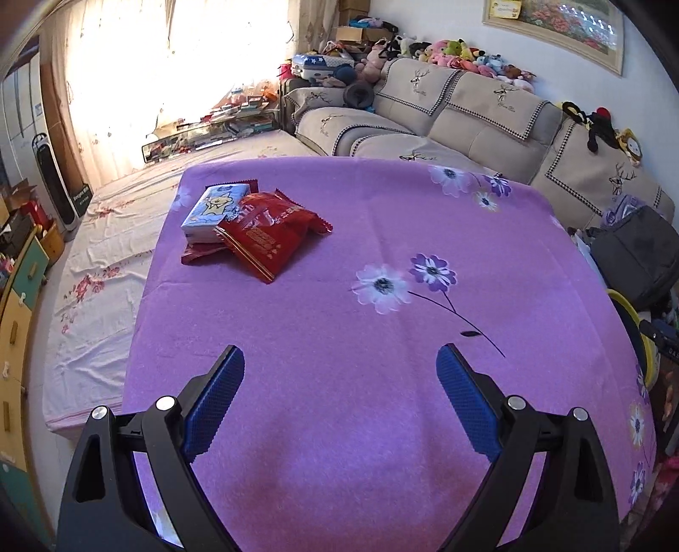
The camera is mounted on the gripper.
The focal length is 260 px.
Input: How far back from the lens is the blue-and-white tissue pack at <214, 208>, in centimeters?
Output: Somewhere near 23.1 centimeters.
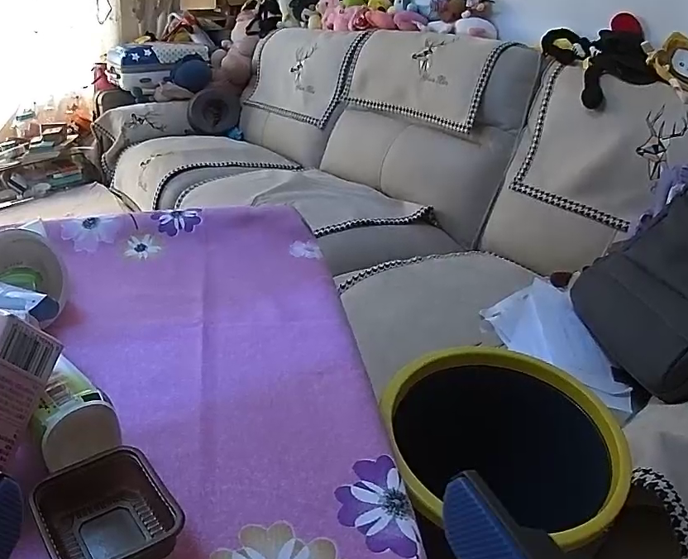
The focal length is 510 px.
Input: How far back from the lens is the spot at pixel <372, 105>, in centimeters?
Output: Somewhere near 168.0 centimeters.
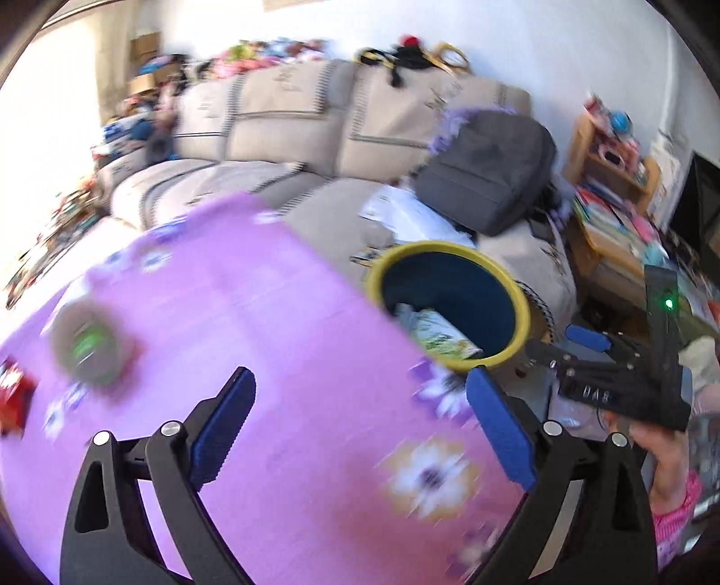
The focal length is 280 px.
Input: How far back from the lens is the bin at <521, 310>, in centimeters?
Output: Somewhere near 34.4 centimeters.
